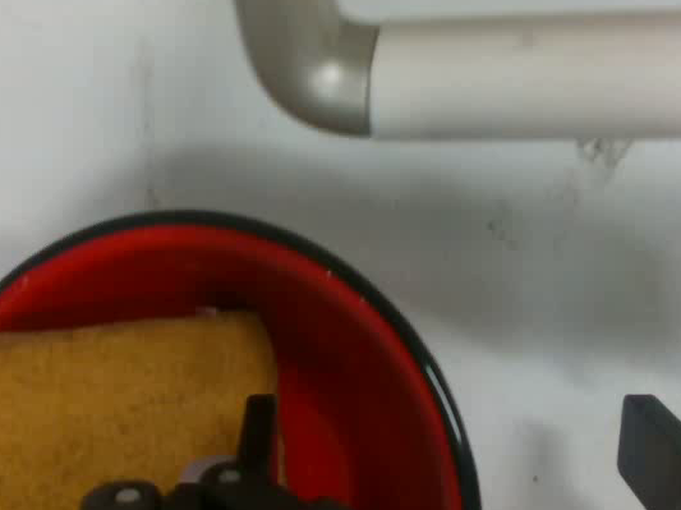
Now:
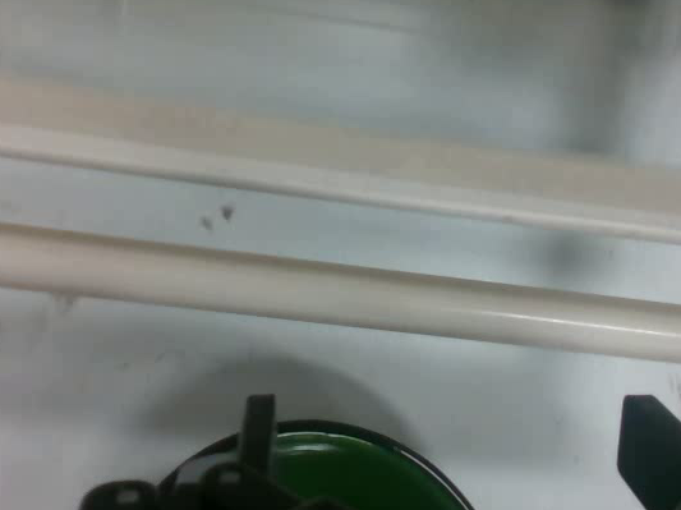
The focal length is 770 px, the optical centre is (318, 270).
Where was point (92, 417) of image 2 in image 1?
[680, 335]
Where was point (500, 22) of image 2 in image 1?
out of view
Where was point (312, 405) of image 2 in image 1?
out of view
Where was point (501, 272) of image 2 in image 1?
out of view
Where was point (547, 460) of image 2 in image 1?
out of view
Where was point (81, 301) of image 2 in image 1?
[629, 157]
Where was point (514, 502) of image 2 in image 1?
out of view
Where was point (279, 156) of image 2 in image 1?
out of view
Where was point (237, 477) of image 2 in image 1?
on the gripper
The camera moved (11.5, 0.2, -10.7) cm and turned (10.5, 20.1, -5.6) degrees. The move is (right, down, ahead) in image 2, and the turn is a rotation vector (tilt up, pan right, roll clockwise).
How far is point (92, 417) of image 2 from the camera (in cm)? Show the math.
In image 1: (680, 335)
Lens distortion: small
Without the rotation = (680, 335) rotated by (-10.5, -20.1, 5.6) degrees = (379, 490)
Disparity in x = 379 - 92 = 287 px
Pixels from centre = 379 - 318 = 61 px
Depth = (focal length * move right - pixels from centre * move ahead) / disparity = (770 * 11.5 - 61 * (-10.7)) / 287 = (8855 - (-652.7)) / 287 = 9507.7 / 287 = 33.1 cm
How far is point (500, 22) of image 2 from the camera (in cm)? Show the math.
In image 1: out of view, so can't triangulate
Depth by eye ~ 43.3 cm
